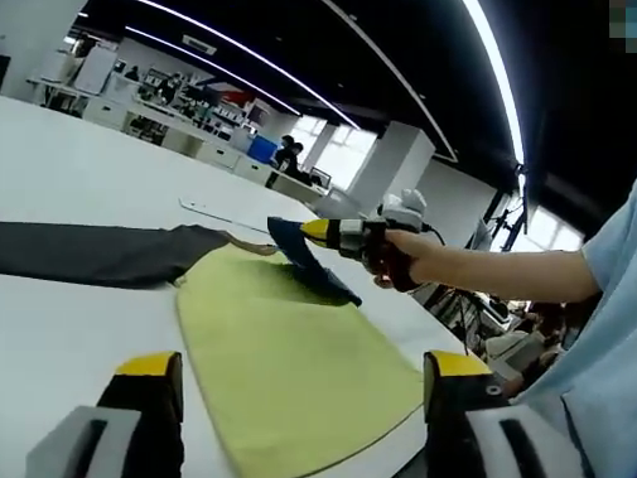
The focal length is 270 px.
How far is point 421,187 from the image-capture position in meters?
5.073

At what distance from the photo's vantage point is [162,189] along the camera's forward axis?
0.523 meters

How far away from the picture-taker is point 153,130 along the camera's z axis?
365.8cm

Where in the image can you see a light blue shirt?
[628, 326]

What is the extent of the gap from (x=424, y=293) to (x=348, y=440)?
2.282m

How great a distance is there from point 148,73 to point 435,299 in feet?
21.416

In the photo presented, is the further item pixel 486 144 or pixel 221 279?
pixel 486 144

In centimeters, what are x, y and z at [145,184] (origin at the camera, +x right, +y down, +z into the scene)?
(-38.3, -12.4, 49.4)

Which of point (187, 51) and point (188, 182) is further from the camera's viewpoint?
point (187, 51)

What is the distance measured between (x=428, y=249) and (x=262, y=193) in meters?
0.861

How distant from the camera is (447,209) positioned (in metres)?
4.667

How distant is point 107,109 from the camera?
137.4 centimetres

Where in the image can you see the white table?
[35, 351]

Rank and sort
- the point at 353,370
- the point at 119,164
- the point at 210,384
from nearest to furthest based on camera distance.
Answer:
the point at 210,384 → the point at 353,370 → the point at 119,164

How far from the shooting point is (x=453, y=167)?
4744mm

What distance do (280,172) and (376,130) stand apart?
328.6 centimetres

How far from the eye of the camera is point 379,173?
4.463 meters

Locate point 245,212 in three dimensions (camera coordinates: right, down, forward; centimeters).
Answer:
(-20.0, -7.3, 70.8)

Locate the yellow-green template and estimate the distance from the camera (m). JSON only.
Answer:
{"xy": [288, 351], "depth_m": 0.294}

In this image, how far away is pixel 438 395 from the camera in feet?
0.257

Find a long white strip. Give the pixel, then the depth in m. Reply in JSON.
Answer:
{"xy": [218, 212], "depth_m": 0.597}
